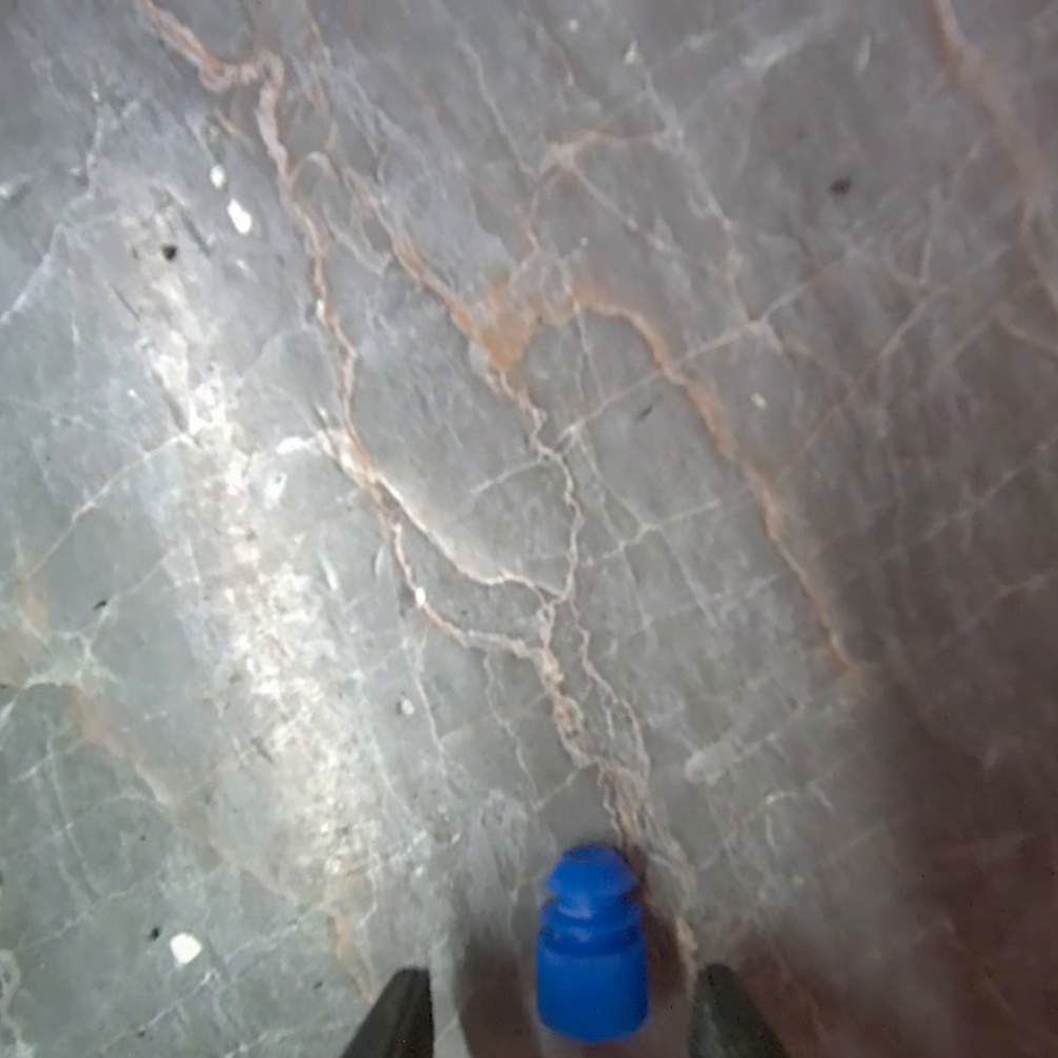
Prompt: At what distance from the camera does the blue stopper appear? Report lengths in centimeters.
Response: Approximately 9.5 centimetres

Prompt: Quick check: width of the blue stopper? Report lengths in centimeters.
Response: Approximately 1.4 centimetres

